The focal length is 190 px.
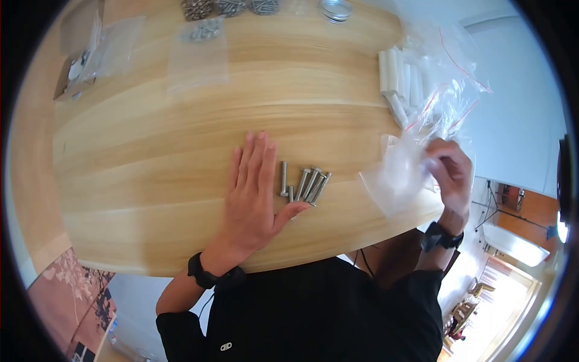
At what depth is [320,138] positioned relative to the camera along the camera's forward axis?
0.984 ft

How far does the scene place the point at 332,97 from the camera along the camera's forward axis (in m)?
0.288

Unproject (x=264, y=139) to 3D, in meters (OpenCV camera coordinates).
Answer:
(-0.036, -0.061, 0.266)

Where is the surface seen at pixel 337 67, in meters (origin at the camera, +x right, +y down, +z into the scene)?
(0.088, -0.203, 0.280)

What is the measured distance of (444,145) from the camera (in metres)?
0.169

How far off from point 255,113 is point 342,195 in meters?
0.212

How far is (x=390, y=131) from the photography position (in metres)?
0.329

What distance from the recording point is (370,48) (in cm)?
28.8

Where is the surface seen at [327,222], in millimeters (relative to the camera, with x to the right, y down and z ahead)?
(72, 78, 337)

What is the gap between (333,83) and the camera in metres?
0.283

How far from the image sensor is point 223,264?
24.5 cm

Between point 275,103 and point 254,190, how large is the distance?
0.138 metres

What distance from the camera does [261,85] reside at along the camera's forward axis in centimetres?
26.3

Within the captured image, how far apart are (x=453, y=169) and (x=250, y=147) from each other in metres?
0.303

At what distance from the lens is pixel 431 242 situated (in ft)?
0.833

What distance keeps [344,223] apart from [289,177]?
0.479 ft
